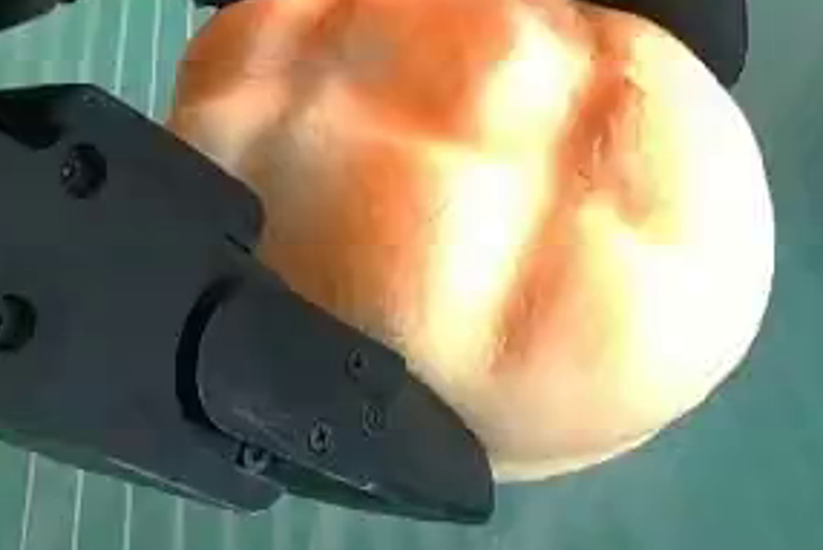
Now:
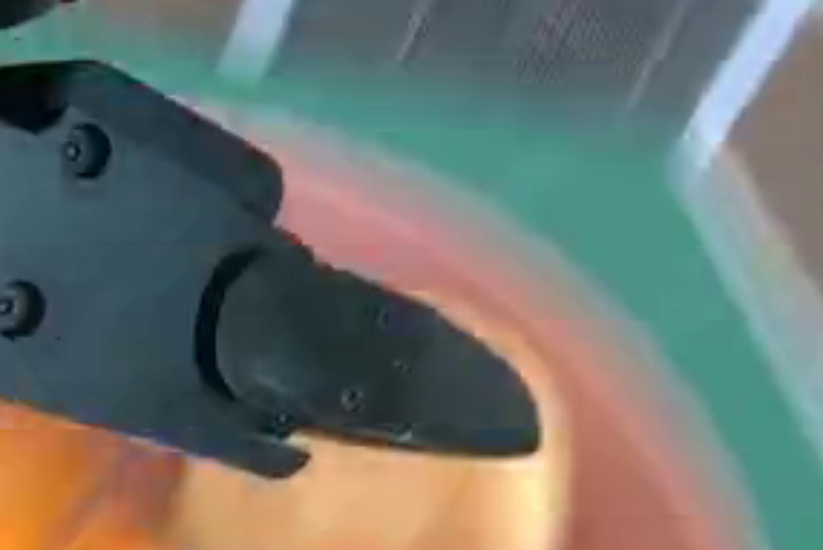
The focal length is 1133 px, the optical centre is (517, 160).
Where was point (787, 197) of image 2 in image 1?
out of view
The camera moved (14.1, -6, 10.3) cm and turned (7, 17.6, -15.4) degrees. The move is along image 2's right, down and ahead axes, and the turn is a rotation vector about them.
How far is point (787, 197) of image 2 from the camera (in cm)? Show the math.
Same point in image 1: out of view, so can't triangulate
Depth by eye ≈ 201.9 cm
